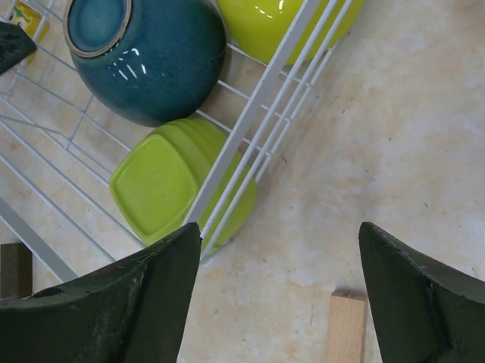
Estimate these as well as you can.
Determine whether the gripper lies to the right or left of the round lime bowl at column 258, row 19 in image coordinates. right
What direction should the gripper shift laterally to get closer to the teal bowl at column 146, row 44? left
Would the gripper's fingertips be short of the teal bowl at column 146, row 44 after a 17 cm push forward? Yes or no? no
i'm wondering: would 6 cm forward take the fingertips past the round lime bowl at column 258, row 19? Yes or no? no
